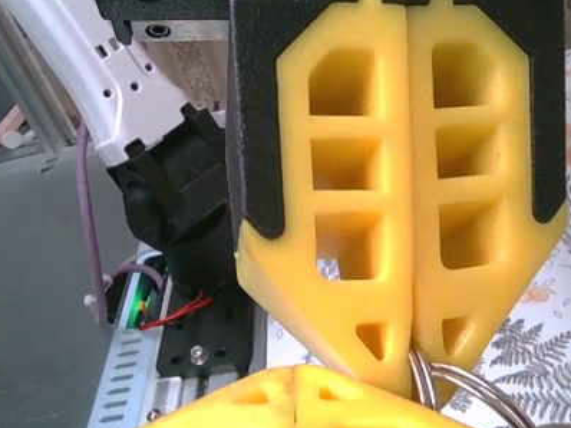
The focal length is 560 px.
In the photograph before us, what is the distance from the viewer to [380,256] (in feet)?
0.277

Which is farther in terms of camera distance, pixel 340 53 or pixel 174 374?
pixel 174 374

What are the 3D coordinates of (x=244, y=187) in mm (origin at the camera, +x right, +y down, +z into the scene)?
(-6, -4, 80)

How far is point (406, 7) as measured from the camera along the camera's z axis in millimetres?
80

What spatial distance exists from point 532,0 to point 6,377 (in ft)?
1.602

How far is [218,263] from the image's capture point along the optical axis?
0.438m

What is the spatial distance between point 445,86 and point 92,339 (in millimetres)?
438

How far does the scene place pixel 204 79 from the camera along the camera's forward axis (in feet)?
2.331

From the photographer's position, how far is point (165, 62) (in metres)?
0.696

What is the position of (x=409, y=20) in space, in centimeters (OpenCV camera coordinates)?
(1.8, -2.8, 8.1)

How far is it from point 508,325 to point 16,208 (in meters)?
0.551

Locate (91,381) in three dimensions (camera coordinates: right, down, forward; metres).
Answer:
(-0.148, 0.127, 0.434)

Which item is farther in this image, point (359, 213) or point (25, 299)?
point (25, 299)

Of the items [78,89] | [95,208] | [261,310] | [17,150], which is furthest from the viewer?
[17,150]

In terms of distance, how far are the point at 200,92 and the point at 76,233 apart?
0.247 metres

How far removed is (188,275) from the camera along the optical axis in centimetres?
44.1

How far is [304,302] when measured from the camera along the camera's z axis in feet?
0.271

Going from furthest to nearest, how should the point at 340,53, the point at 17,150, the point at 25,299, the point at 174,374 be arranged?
the point at 17,150
the point at 25,299
the point at 174,374
the point at 340,53

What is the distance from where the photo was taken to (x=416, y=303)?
85 mm

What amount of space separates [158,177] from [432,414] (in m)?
0.318

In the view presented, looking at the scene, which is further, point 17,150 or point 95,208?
point 17,150

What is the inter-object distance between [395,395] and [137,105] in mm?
318

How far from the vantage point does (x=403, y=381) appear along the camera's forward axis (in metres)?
0.085
